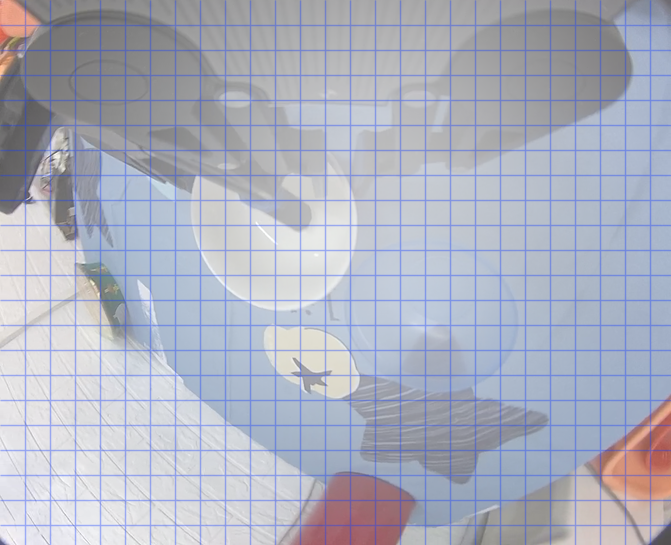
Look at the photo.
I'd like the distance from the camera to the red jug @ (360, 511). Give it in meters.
0.313
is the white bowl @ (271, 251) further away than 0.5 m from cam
no
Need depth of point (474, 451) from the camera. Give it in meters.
0.244
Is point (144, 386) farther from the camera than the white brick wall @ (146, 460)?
yes
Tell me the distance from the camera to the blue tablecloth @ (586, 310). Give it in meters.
0.149
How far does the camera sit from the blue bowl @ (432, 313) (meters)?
0.209
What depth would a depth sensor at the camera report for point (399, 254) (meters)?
0.203
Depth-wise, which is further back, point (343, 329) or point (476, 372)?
point (343, 329)
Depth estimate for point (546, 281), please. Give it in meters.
0.159
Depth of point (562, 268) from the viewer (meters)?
0.151
